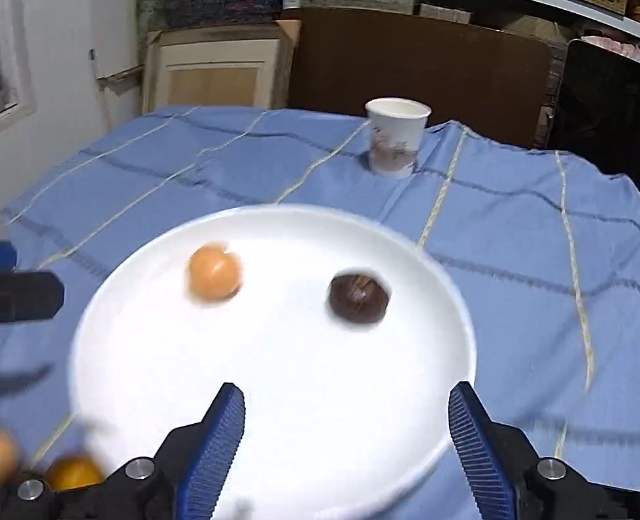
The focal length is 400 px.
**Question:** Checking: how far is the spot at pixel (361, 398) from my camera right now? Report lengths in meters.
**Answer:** The depth is 0.23 m.

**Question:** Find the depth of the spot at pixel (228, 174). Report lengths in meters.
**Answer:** Estimated at 0.47 m.

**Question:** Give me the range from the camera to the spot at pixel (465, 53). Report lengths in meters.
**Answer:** 1.07 m.

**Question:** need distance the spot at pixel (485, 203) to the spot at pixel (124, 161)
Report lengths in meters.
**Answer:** About 0.48 m.

